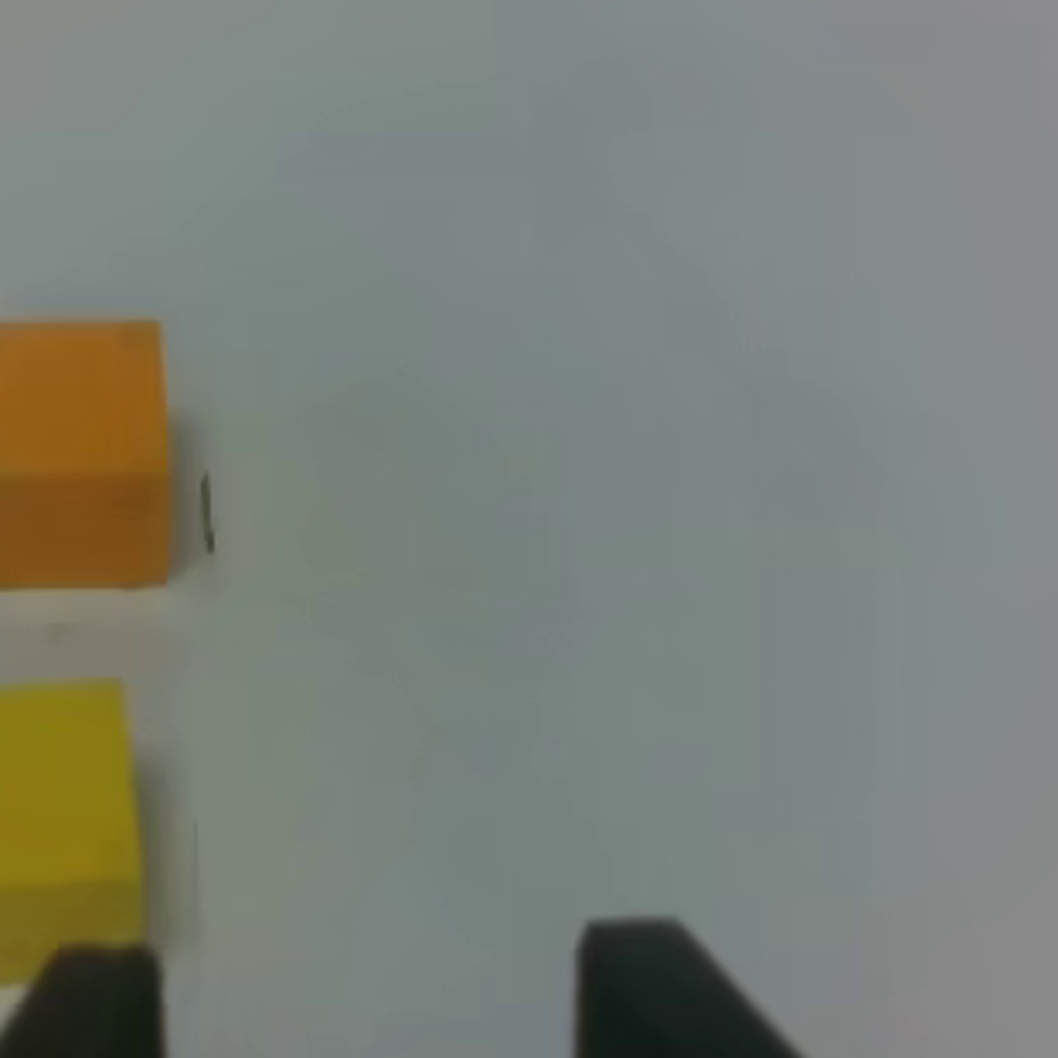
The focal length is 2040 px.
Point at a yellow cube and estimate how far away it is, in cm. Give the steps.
Position in the image: (22, 821)
Endpoints: (6, 689), (32, 974)
Span in the image = √((32 − 6)² + (974 − 689)²) = 286 px
Actual span ≈ 5.0 cm
Distance = focal length × actual span / span in the image = 2040 × 5.0 / 286 = 35.7 cm
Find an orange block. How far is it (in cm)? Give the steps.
Position in the image: (66, 413)
Endpoints: (66, 323), (71, 585)
Span in the image = √((71 − 66)² + (585 − 323)²) = 262 px
Actual span ≈ 5.3 cm
Distance = focal length × actual span / span in the image = 2040 × 5.3 / 262 = 41.3 cm
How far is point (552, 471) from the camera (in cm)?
45.2
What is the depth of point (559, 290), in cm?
48.7
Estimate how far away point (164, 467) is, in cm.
39.5
